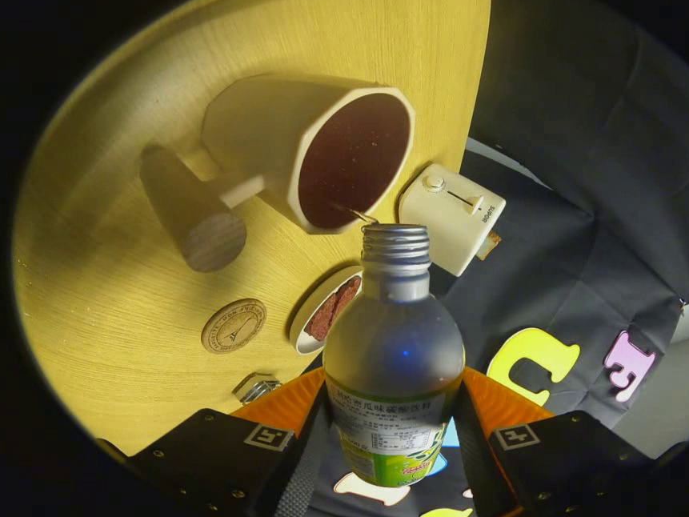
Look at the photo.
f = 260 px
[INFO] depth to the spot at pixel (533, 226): 693 mm.
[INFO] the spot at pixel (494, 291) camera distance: 680 mm.
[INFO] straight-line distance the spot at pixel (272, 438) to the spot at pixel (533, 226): 917 mm.
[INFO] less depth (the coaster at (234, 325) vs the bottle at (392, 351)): The bottle.
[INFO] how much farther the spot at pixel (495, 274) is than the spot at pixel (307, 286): 345 mm.
